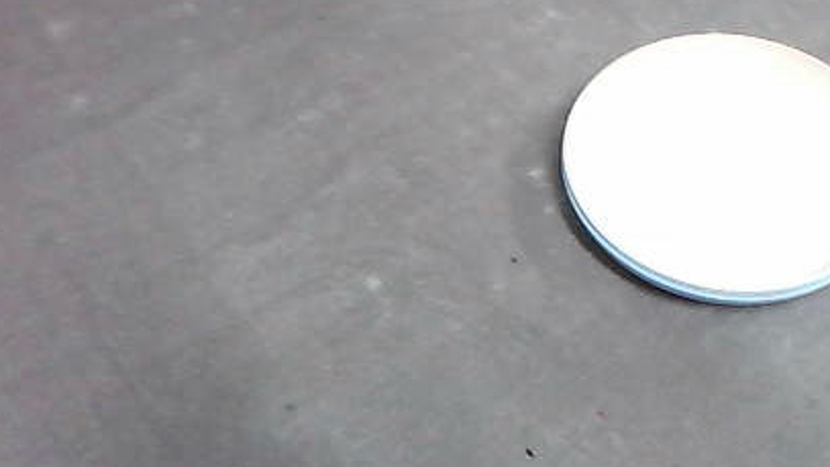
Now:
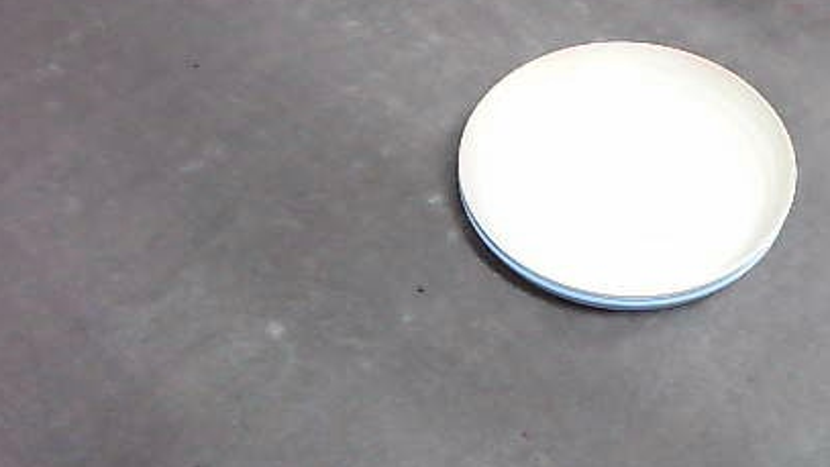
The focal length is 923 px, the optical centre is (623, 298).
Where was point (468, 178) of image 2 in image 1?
[570, 155]
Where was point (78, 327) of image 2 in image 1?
[191, 258]
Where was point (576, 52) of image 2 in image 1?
[688, 40]
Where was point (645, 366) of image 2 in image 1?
[726, 360]
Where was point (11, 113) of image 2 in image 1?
[145, 46]
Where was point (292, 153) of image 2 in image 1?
[404, 114]
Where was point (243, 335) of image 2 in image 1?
[343, 284]
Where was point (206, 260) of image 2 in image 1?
[315, 207]
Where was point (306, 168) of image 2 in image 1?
[417, 129]
